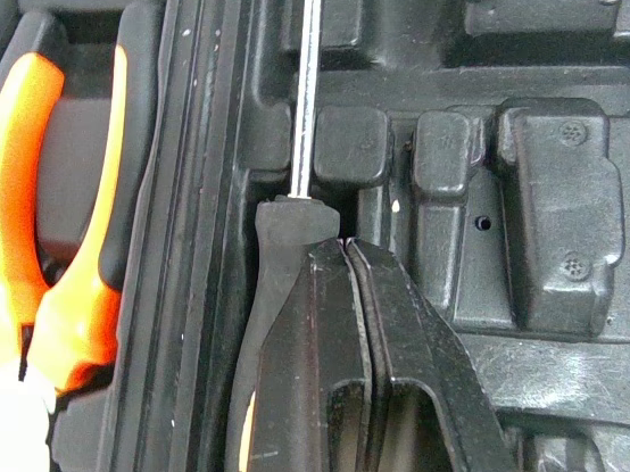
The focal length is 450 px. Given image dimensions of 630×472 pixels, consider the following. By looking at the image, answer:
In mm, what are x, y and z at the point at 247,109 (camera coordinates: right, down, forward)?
(-17, -32, 112)

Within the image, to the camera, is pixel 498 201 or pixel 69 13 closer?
pixel 498 201

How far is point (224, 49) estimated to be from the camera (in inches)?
4.32

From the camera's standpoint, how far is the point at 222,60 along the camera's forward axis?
110mm

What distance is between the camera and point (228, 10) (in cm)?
11.1

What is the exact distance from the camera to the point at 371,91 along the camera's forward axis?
0.122m

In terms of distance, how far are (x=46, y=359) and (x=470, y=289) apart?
0.100 m

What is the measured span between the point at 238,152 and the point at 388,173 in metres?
0.036

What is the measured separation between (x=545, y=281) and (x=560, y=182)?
2.2 cm

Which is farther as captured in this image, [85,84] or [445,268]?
[85,84]

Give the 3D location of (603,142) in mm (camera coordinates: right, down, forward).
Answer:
(62, -20, 97)

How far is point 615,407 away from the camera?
0.099m

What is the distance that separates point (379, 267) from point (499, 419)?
0.047 metres

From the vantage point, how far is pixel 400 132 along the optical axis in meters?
0.110

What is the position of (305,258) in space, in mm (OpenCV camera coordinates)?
(-2, 5, 101)

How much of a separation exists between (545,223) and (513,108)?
28mm

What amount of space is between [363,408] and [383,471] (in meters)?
0.011

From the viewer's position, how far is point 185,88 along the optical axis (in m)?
0.109

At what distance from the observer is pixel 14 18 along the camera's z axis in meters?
0.132

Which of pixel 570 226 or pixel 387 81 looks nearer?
pixel 570 226

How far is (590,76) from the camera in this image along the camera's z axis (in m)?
0.114
